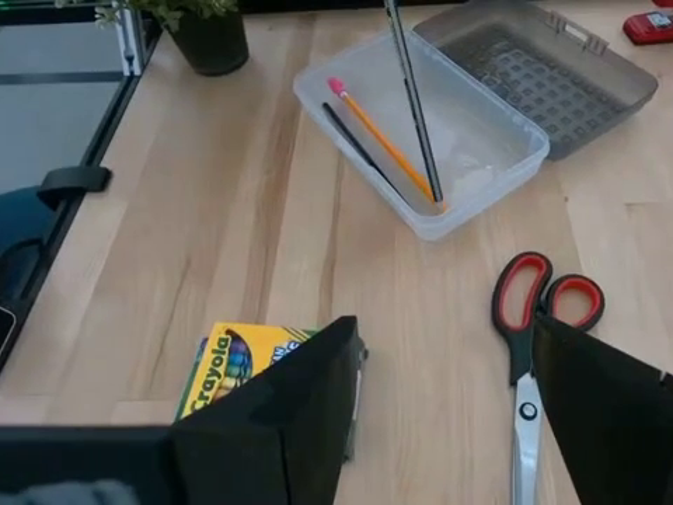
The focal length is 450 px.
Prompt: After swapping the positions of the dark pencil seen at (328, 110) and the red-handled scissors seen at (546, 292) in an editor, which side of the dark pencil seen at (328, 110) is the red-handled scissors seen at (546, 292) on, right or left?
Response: left

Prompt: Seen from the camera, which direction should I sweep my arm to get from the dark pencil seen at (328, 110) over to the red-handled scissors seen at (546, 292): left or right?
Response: right

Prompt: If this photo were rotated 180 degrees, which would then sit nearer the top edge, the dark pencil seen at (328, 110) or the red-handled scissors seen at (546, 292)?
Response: the red-handled scissors

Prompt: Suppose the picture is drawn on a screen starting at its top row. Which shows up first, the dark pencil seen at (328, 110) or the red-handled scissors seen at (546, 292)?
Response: the dark pencil

